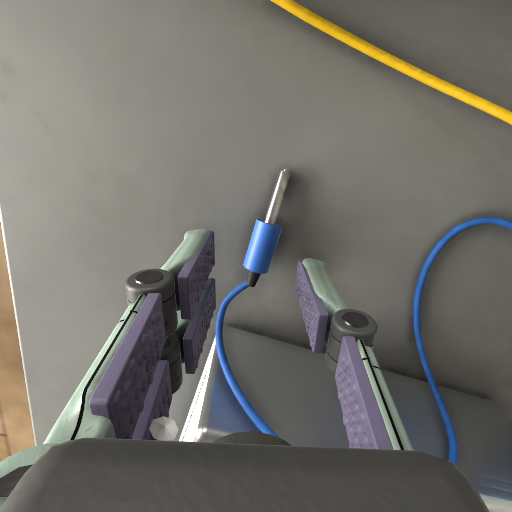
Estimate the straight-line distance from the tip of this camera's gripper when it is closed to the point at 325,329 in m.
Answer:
0.039

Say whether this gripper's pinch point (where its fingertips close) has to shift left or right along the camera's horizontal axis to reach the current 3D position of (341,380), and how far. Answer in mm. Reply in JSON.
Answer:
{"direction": "right", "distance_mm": 26}

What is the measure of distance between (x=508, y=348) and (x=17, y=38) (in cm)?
33.9

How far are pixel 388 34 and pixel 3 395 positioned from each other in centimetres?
190.9

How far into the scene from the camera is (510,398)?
8.66 inches

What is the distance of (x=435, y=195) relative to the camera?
0.160 metres

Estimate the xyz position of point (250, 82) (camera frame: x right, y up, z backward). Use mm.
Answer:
(-3, 84, -140)

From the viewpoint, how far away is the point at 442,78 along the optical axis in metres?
0.138

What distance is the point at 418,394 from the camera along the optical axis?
0.639 feet

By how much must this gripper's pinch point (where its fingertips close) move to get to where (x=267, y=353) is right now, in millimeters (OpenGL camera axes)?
(8, -46, -50)

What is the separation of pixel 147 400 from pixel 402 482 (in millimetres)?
79

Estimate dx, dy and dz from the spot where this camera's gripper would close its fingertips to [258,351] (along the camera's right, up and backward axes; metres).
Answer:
(0.002, -0.044, -0.049)

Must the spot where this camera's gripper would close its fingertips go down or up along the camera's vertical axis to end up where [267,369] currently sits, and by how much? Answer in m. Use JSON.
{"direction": "down", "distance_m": 0.051}

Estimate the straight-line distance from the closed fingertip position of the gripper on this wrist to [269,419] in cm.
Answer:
6.5

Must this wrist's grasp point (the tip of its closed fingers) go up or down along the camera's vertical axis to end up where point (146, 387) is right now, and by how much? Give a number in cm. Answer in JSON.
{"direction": "down", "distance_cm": 1.7}

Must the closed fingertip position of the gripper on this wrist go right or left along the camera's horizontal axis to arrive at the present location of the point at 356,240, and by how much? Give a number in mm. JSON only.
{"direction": "right", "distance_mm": 60}

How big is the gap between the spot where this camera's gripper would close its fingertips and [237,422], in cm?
6.2

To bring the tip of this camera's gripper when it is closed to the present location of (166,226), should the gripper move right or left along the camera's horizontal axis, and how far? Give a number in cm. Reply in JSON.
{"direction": "left", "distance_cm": 5.2}

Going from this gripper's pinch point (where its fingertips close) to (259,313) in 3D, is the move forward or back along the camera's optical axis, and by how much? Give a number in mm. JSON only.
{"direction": "forward", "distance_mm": 61}

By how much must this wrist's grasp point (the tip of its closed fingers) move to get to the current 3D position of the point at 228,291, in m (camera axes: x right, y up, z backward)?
(-0.018, -0.007, -0.055)
